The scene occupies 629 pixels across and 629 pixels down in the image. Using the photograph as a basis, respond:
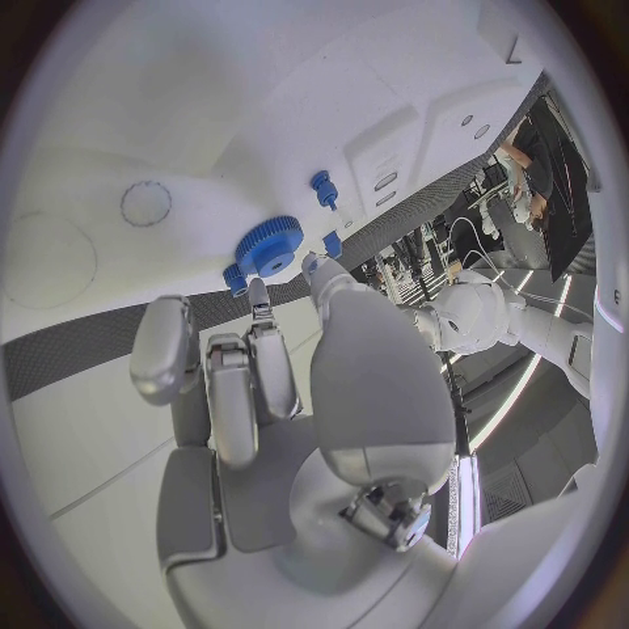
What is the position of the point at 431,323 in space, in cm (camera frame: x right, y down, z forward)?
(17.4, 1.0, 21.7)

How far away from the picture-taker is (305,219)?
148 mm

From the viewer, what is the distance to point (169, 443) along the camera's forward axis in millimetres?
740

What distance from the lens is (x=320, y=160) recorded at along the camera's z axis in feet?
0.29

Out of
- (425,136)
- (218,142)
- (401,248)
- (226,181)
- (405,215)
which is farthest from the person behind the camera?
(401,248)

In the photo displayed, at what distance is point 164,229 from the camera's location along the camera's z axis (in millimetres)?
70

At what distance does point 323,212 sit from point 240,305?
20.8cm

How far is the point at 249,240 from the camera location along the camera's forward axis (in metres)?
0.12

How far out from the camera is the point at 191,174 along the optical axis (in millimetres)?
56

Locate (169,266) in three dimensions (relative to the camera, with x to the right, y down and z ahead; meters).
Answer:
(-0.094, -0.026, 0.097)

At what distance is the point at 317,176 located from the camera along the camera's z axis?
10.1cm

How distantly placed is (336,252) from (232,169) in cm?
15.8

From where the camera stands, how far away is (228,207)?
0.09m

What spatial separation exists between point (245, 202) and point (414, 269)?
2.441ft

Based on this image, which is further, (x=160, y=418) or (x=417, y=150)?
(x=160, y=418)

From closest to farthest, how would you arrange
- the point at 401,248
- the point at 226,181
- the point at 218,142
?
the point at 218,142 < the point at 226,181 < the point at 401,248

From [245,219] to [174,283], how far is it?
0.240 feet

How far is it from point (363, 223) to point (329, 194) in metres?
0.15

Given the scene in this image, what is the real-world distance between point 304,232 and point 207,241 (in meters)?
0.10

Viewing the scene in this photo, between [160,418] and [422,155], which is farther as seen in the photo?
[160,418]

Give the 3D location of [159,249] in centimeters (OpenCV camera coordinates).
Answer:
(-8.6, -3.0, 7.8)

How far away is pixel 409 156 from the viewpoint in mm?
113

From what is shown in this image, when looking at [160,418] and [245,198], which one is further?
[160,418]
